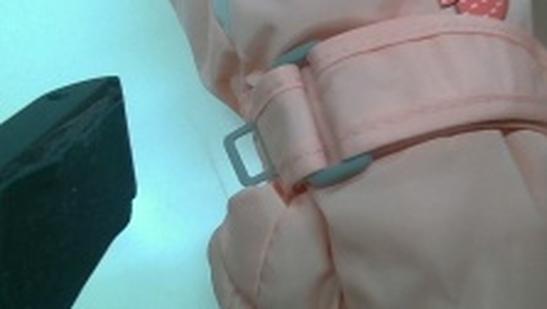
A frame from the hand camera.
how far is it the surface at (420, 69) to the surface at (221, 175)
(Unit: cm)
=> 11.4 cm
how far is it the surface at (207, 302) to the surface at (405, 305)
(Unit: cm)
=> 11.3 cm
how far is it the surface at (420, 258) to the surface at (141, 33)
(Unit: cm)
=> 15.5 cm
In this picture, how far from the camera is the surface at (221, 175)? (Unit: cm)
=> 19.4 cm
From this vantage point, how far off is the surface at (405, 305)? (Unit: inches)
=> 3.4 in
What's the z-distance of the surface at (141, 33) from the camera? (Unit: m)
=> 0.207 m
